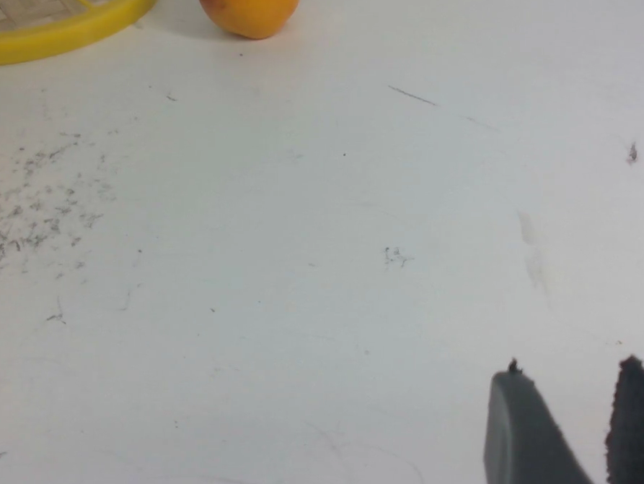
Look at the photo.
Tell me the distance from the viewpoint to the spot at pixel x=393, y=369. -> approx. 26.8 centimetres
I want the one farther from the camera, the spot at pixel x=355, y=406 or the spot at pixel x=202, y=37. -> the spot at pixel x=202, y=37
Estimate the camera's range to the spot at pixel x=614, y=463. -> approx. 10.9 centimetres
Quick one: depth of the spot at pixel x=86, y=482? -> approx. 24.5 centimetres
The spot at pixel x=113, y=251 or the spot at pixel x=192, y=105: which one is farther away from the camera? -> the spot at pixel x=192, y=105
